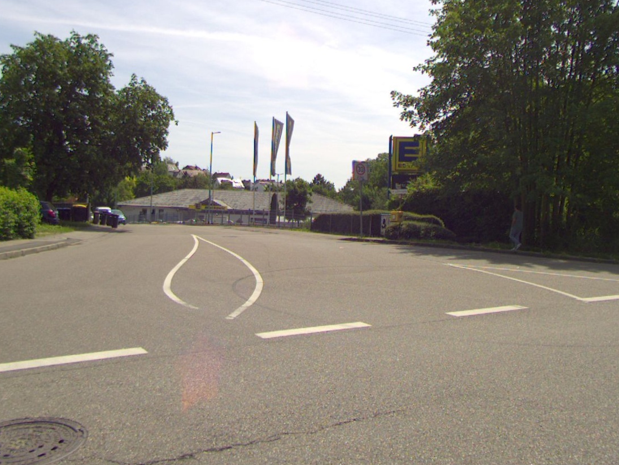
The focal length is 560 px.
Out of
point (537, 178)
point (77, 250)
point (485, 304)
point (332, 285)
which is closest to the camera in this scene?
point (485, 304)

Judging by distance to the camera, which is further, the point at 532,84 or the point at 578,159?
the point at 532,84

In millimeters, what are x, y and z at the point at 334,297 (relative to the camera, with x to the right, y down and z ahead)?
(376, 961, 8796)

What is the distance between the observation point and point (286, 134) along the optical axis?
39.7 meters

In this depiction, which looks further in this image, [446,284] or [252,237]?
[252,237]

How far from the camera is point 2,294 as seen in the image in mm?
8198

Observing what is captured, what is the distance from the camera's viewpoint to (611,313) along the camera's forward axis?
8.46 m

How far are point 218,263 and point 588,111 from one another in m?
14.9

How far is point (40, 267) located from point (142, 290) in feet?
12.6

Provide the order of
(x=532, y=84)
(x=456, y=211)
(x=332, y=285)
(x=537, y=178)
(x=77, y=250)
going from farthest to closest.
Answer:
(x=456, y=211), (x=532, y=84), (x=537, y=178), (x=77, y=250), (x=332, y=285)

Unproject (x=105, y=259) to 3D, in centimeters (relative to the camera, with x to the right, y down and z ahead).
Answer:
(-506, 64, 1352)

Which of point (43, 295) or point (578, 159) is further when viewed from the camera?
point (578, 159)

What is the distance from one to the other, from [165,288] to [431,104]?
55.5 feet

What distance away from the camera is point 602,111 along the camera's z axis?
72.7 feet

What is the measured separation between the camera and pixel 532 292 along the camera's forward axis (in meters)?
10.3

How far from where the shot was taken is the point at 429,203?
3317 centimetres

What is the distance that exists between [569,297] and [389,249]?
816 cm

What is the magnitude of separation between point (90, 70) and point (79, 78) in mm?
891

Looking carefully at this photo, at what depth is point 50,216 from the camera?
28.1 meters

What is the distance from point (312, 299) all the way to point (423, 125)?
19.7 meters

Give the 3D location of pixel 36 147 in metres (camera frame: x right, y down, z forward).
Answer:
(-15.74, -4.68, 30.77)

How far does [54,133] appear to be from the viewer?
3693 centimetres

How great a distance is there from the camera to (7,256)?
44.8 ft
